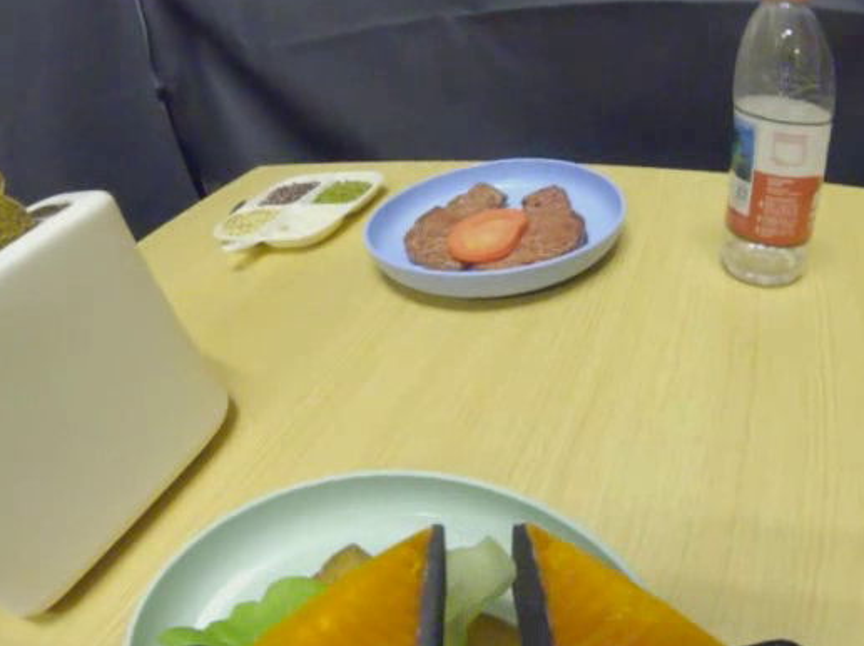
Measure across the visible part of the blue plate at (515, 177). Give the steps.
Physical size: about 21.2 cm
Opposite edges: (371, 255), (624, 204)
Size in pixels = sqrt((624 - 371)^2 + (255 - 204)^2) = 258 px
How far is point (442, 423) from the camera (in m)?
0.277
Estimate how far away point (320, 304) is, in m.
0.407
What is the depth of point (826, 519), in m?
0.178
